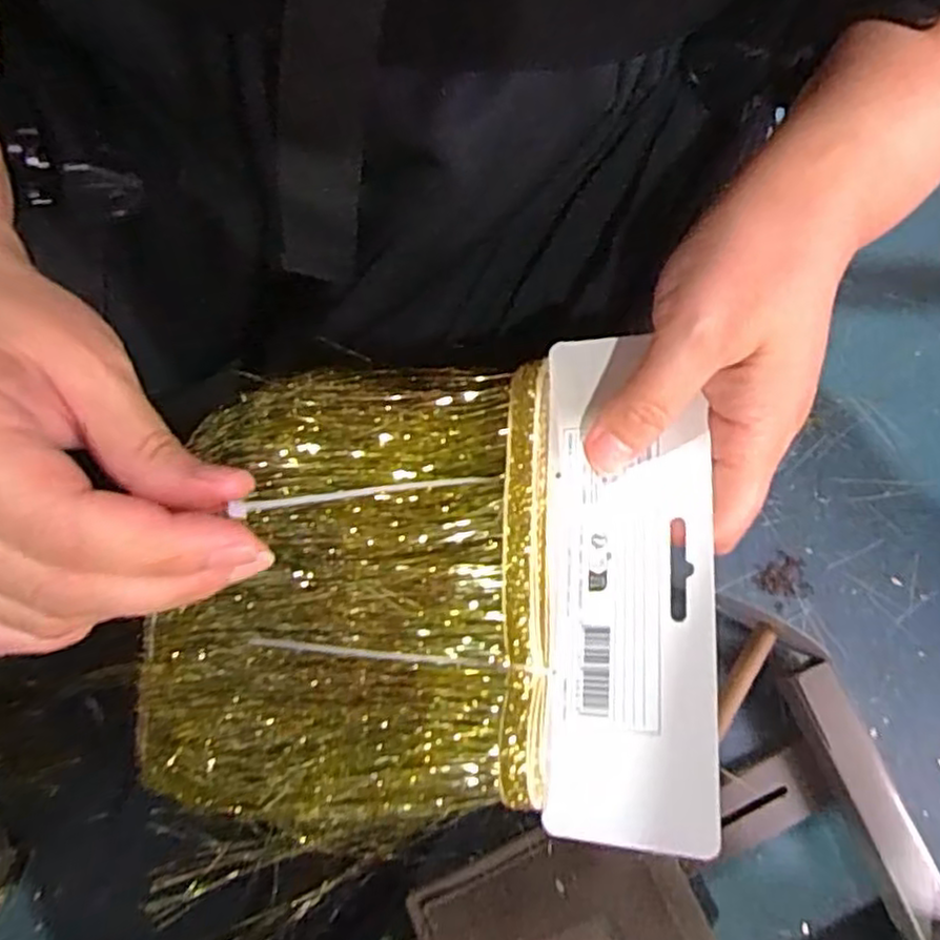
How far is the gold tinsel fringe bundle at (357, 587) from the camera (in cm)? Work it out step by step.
Endpoints: (333, 371), (336, 851)
True span ≈ 18.3 cm
Span in pixels = √((336 − 333)² + (851 − 371)²) = 480 px
Focal length ≈ 750 px
Depth = focal length × true span / span in pixels = 750 × 18.3 / 480 = 28.6 cm
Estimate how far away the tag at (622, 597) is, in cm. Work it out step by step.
Endpoints: (631, 337), (631, 849)
True span ≈ 16.7 cm
Span in pixels = 849 − 337 = 512 px
Depth = focal length × true span / span in pixels = 750 × 16.7 / 512 = 24.5 cm
